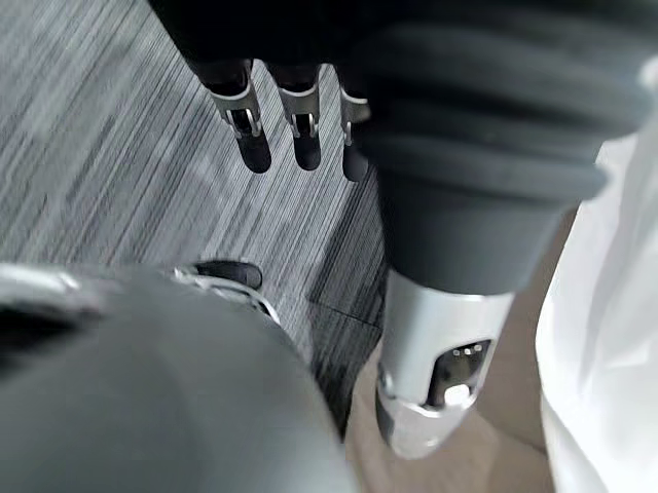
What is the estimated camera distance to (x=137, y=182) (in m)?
0.547

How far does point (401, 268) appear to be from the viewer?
65 millimetres

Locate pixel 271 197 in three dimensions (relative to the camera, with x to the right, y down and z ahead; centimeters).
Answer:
(-13.1, -11.6, 61.5)

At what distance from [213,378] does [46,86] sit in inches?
26.75

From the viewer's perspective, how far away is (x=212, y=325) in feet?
0.401

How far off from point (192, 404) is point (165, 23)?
4.18 inches

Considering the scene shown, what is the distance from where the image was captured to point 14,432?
7.0 cm

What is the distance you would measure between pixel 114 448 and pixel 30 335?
52mm

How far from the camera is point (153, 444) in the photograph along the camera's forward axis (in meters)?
0.077

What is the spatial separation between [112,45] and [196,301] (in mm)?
641

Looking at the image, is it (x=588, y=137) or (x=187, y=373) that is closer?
(x=588, y=137)

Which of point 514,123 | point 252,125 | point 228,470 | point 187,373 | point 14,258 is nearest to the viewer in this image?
point 514,123

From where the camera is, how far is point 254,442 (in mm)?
84

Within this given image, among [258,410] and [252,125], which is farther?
[252,125]

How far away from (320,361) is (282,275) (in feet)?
0.650

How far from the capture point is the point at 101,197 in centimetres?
53.1

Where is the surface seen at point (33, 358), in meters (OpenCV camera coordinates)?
(-0.088, 0.030, 0.089)

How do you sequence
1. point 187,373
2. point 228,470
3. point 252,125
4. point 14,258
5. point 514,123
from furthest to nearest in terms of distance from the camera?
point 14,258 > point 252,125 > point 187,373 > point 228,470 > point 514,123

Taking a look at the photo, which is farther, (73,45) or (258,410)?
(73,45)

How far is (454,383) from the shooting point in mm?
72

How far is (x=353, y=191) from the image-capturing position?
2.174 feet

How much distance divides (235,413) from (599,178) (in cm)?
10.1

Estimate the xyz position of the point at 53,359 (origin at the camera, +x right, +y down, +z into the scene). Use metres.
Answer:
(-0.083, 0.030, 0.090)
